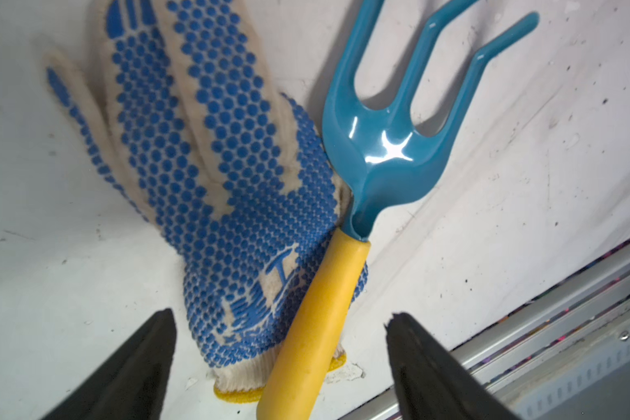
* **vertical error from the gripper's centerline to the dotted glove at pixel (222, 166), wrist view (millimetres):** 49 up
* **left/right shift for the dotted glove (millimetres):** 20 left
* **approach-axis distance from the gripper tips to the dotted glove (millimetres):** 18
